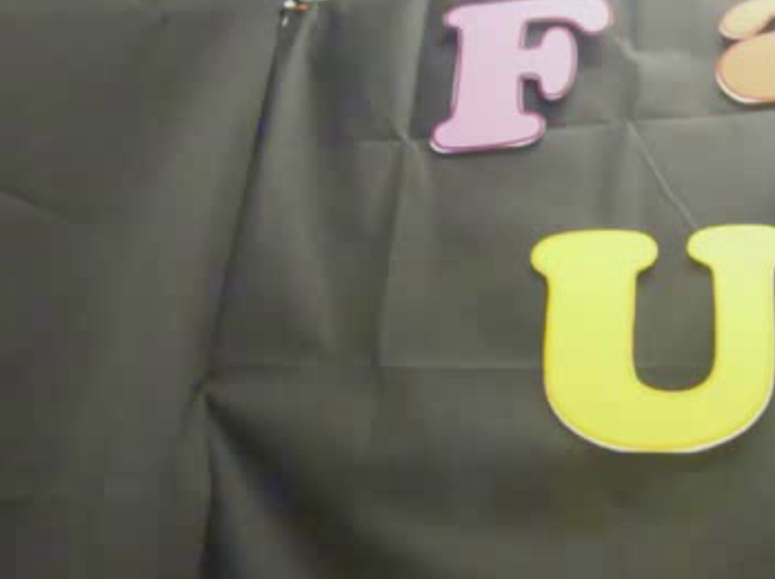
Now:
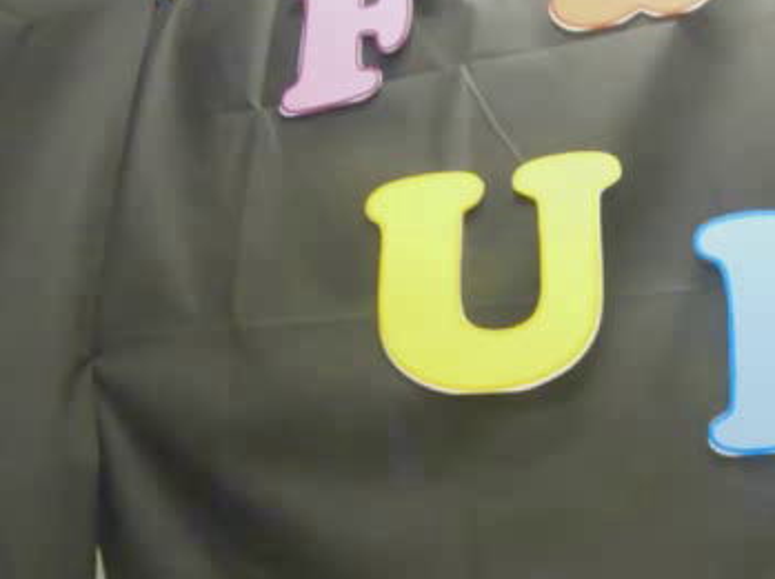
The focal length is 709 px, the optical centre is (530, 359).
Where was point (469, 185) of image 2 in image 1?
[643, 246]
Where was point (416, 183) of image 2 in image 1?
[586, 238]
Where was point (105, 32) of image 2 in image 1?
[234, 37]
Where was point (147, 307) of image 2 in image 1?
[277, 333]
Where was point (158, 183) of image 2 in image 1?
[292, 204]
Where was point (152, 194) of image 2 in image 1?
[284, 215]
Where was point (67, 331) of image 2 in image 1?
[186, 351]
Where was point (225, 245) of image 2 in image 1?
[368, 277]
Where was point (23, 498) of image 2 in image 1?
[130, 525]
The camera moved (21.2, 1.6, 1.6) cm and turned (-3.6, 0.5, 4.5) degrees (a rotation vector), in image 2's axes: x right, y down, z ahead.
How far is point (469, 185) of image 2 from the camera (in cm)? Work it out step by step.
Match in image 1: (643, 246)
Lens distortion: too large to triangulate
Estimated depth ≈ 92.5 cm
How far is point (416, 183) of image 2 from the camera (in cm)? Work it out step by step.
Match in image 1: (586, 238)
Lens distortion: too large to triangulate
Estimated depth ≈ 95.0 cm
